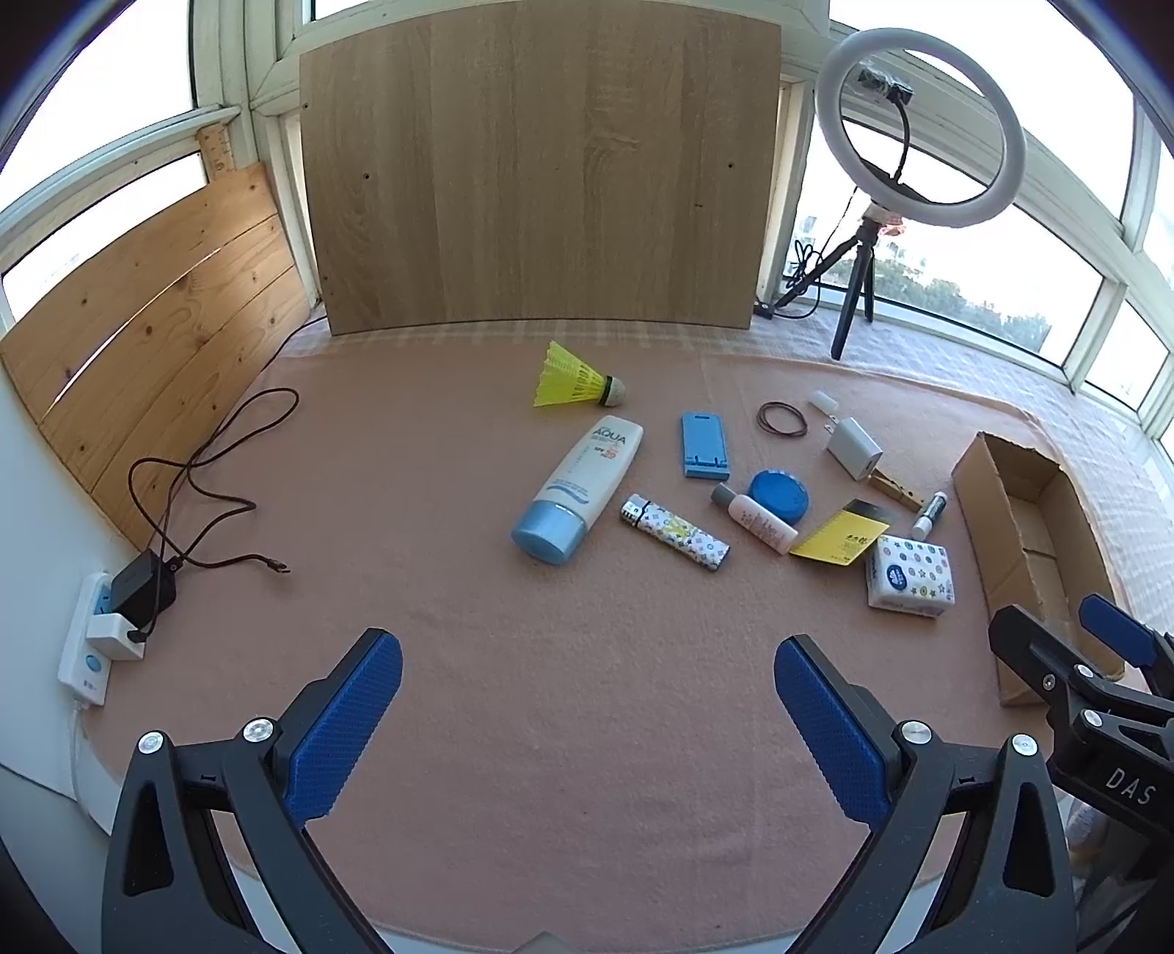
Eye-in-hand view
Q1. Measure the width of the sunscreen tube located at x=588, y=475 from the image.
A1. 43 mm wide.

Q2. Please report the distance between the lens and the sunscreen tube located at x=588, y=475.
A2. Depth: 321 mm.

Q3. So how far away from us is the yellow shuttlecock located at x=564, y=382 in this picture?
A3. About 380 mm.

Q4. I need to know which is nearer the camera, the wooden board located at x=532, y=157 or the patterned lighter located at x=650, y=518.
A4. The patterned lighter, by the look of it.

